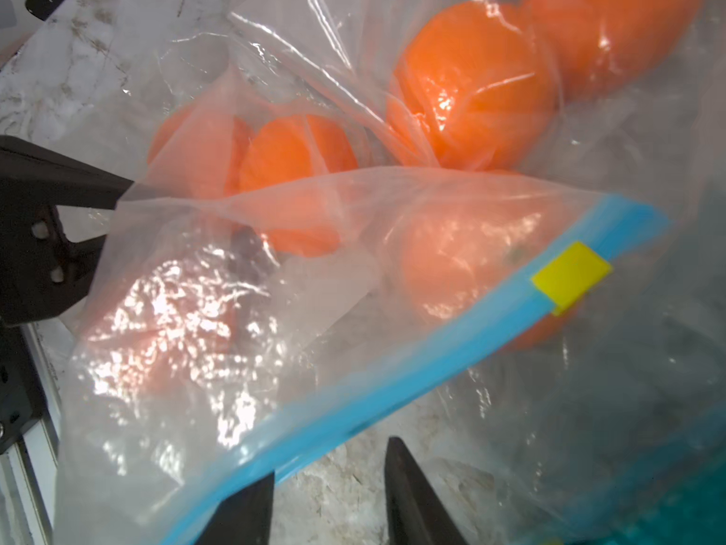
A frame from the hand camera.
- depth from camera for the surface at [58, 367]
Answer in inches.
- ~9.0 inches.
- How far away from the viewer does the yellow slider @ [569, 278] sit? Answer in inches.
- ~3.6 inches.
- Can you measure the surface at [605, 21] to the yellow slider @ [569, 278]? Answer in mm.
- ~115 millimetres.
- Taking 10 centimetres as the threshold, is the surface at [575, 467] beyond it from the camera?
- Yes.
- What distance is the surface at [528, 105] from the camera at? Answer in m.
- ~0.138 metres.
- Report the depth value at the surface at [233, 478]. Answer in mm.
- ~74 millimetres.
